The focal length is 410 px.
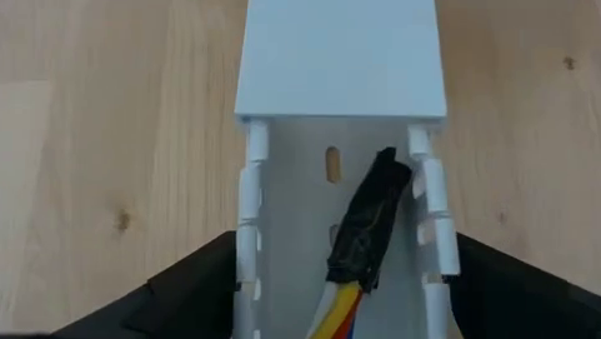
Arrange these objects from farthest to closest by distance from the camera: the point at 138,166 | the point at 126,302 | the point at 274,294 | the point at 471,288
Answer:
the point at 138,166
the point at 274,294
the point at 471,288
the point at 126,302

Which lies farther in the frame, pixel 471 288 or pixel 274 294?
pixel 274 294

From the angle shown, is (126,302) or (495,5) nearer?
(126,302)

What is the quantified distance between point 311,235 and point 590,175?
3.83 inches

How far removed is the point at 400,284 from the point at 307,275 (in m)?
0.029

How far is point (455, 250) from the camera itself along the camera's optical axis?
9.1 cm

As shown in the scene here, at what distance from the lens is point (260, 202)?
9.6cm

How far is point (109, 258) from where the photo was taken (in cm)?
13.6

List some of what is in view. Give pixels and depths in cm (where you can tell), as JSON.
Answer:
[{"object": "black sleeve", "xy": [369, 219], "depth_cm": 10.7}, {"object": "cables", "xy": [337, 323]}]

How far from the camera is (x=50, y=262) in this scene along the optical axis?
13.6 centimetres

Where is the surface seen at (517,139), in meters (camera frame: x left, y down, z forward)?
(-0.076, -0.011, 0.139)

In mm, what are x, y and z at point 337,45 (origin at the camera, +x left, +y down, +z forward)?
(-9, -30, 100)

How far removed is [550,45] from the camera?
0.489ft

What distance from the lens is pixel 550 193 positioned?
133 millimetres

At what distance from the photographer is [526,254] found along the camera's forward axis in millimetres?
128

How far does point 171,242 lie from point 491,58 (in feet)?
0.435

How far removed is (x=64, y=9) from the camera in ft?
0.545

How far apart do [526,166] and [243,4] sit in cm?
12.2
